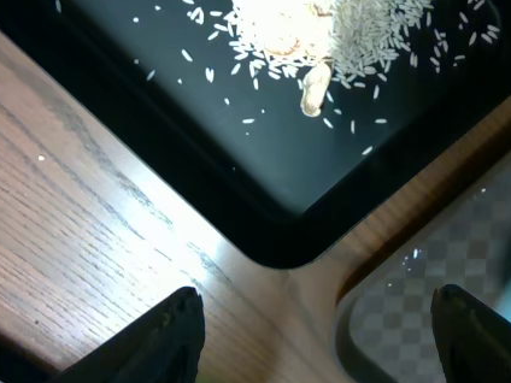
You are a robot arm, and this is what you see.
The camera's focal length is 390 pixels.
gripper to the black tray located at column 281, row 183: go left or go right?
I'm going with left.
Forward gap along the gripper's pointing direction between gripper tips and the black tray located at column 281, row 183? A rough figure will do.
The black tray located at column 281, row 183: 5in.
